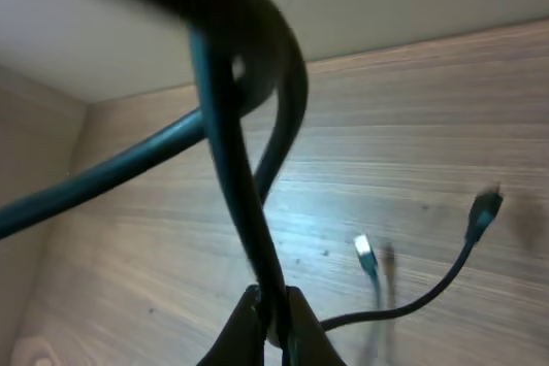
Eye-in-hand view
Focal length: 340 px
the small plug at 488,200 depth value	28.9 cm
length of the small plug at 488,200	5.0 cm
